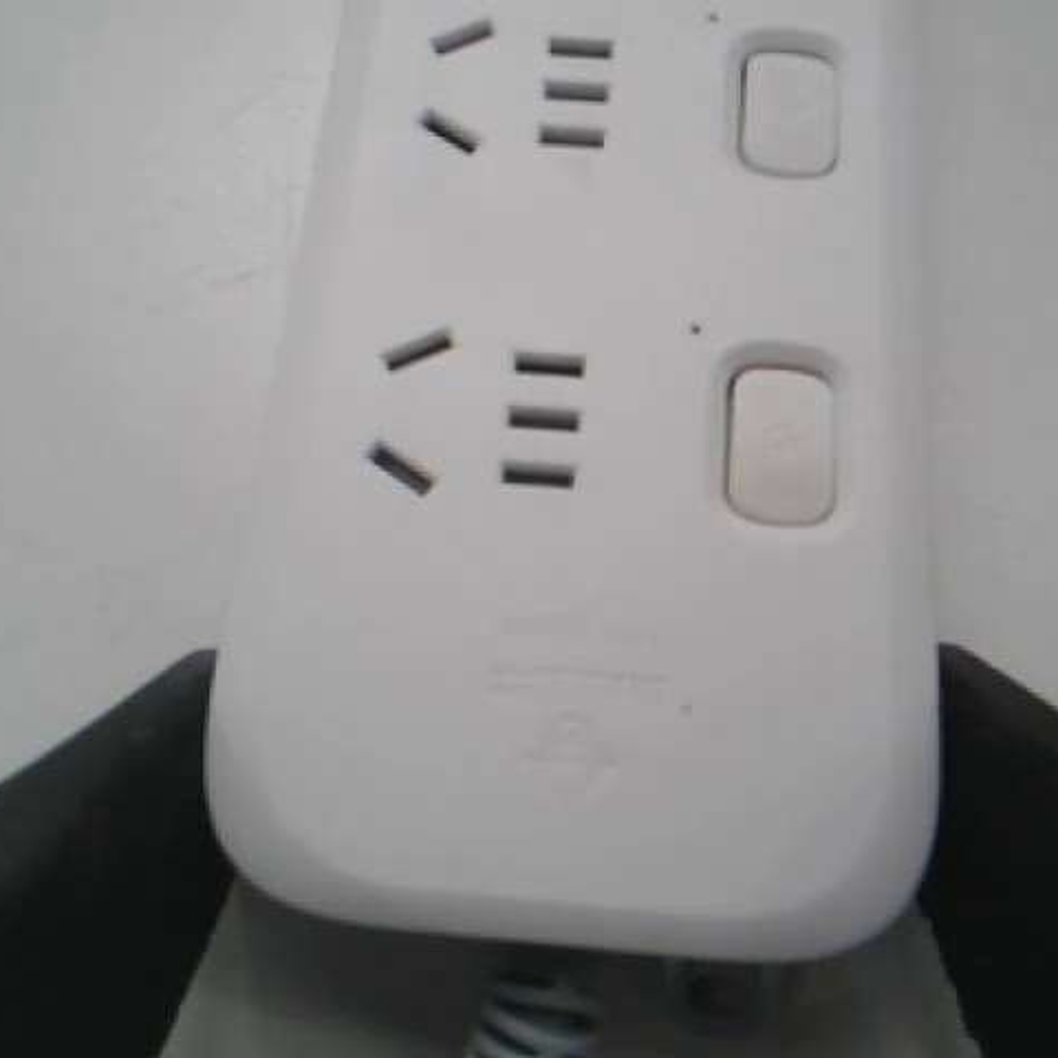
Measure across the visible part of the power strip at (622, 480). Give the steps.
True span ≈ 6.3 cm
Edge pixels: (272, 480), (920, 480)
Apparent span = 920 - 272 = 648 px
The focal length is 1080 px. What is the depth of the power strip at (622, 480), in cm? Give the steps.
Depth = focal length × true span / apparent span = 1080 × 6.3 / 648 = 10.5 cm
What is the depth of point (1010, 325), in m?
0.154
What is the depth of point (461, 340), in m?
0.109
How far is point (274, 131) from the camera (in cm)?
16.2
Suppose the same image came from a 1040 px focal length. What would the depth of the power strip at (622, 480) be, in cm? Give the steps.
Depth = focal length × true span / apparent span = 1040 × 6.3 / 648 = 10.1 cm
